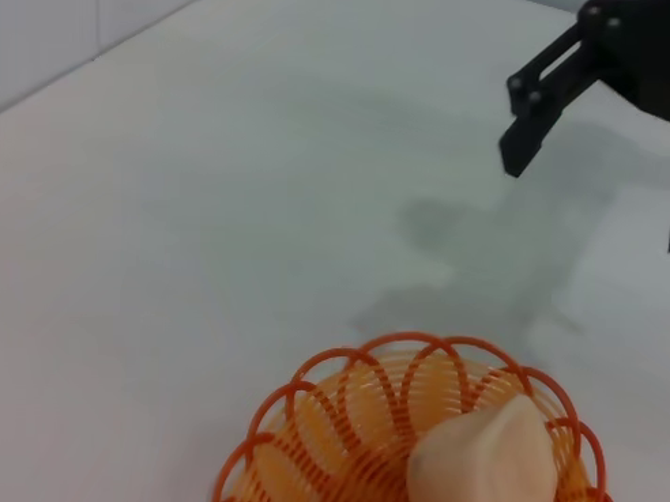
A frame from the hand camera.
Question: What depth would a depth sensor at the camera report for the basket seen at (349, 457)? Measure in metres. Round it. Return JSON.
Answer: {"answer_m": 0.33}

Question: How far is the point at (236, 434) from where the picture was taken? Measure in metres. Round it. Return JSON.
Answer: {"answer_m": 0.36}

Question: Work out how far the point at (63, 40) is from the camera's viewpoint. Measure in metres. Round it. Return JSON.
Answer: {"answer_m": 0.57}

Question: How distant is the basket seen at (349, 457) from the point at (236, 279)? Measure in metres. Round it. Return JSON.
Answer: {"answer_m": 0.14}

